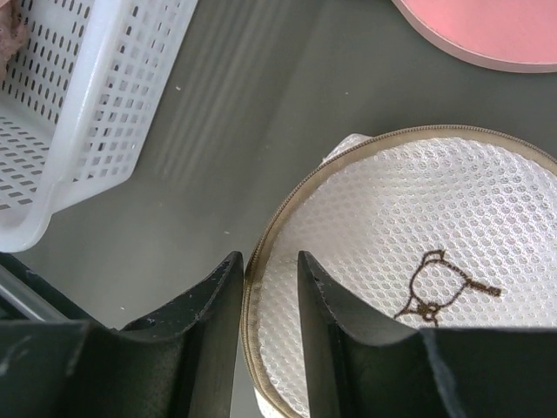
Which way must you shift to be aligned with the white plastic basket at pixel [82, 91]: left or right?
Left.
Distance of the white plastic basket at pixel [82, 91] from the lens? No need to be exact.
Roughly 165 mm.
